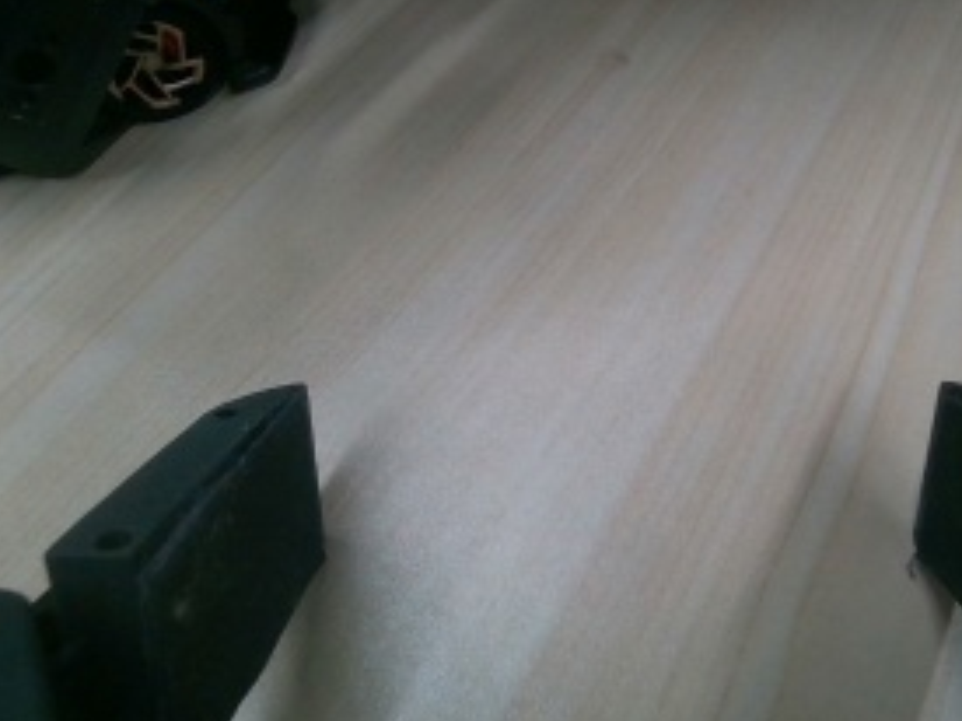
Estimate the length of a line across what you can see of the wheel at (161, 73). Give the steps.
Actual size ≈ 2.2 cm
Edge pixels: (123, 112), (209, 26)
Apparent size = √((209 − 123)² + (112 − 26)²) = 122 px
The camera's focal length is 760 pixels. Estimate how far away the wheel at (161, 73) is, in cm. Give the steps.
Depth = focal length × actual size ÷ apparent size = 760 × 2.2 ÷ 122 = 13.7 cm
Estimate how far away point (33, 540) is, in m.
0.098
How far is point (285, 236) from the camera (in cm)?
12.3
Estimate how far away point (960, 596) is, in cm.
9.0
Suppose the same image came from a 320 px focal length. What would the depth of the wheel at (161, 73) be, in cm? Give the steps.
Depth = focal length × actual size ÷ apparent size = 320 × 2.2 ÷ 122 = 5.8 cm
